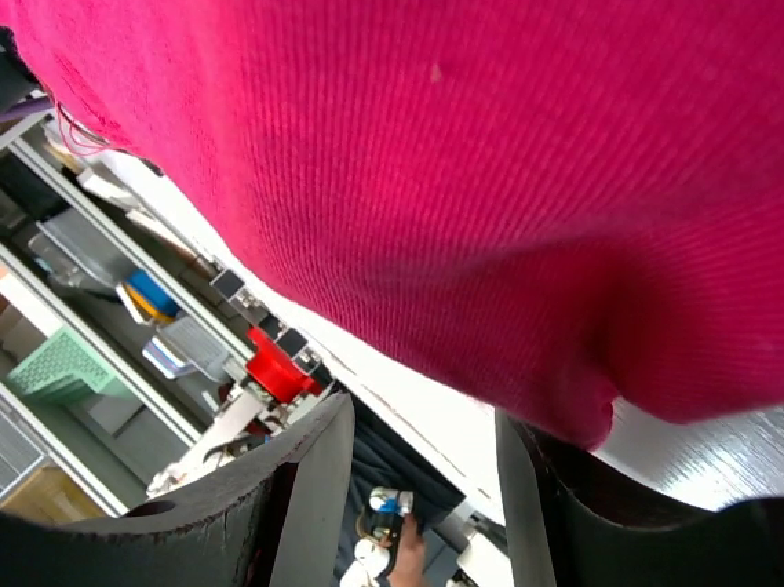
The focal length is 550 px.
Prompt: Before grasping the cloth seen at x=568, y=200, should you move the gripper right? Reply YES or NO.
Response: YES

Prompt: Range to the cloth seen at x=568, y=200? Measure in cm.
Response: 5.2

